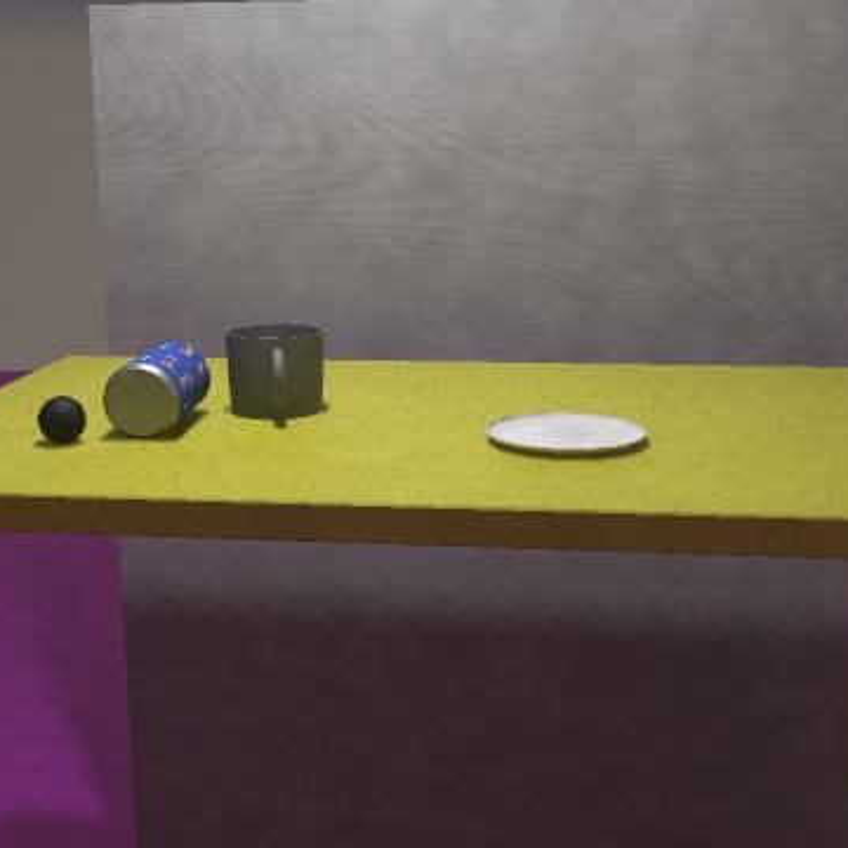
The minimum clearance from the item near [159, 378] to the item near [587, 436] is 258 mm.
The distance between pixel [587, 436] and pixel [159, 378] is 363 mm.
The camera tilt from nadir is 77°.
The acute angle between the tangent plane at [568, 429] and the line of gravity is 88°.
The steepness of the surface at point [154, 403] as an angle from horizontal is 90°.
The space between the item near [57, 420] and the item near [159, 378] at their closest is 16 mm.
